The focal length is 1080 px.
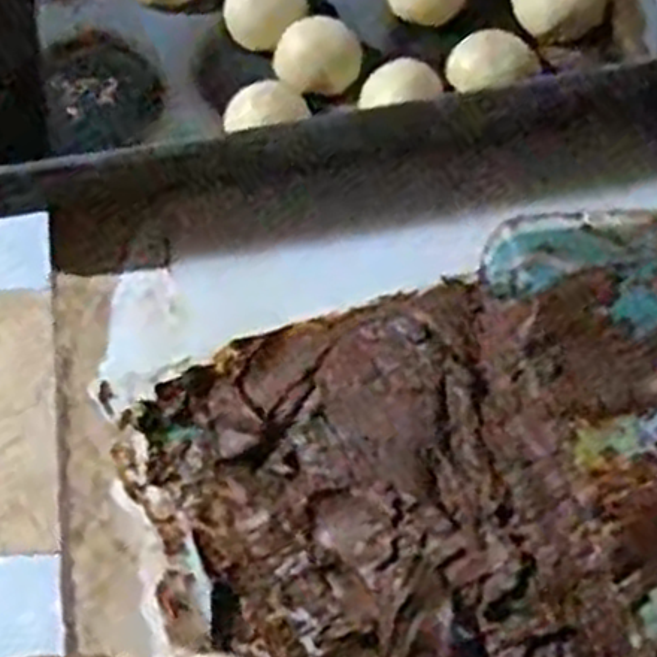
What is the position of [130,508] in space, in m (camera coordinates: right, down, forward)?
(-0.102, 0.092, 0.546)

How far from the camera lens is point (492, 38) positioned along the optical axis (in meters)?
0.665

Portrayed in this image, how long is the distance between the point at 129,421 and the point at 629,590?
0.251 m

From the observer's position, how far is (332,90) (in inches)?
25.85

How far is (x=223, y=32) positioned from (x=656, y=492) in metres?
0.384

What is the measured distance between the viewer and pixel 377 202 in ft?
2.147

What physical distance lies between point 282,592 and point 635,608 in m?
0.162

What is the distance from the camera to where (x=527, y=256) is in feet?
1.776

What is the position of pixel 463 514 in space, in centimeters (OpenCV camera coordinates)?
(6.1, 8.6, 51.2)

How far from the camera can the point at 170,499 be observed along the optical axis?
54.6 centimetres

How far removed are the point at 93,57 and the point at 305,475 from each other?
306 millimetres

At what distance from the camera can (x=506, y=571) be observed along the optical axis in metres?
0.496

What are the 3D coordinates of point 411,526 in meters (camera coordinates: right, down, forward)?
(0.037, 0.093, 0.513)

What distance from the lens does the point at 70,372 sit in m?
0.585

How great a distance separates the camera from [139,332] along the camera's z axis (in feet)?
1.963

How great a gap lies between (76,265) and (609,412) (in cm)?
30.4

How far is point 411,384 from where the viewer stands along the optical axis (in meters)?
0.539

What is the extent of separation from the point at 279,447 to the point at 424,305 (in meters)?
0.104
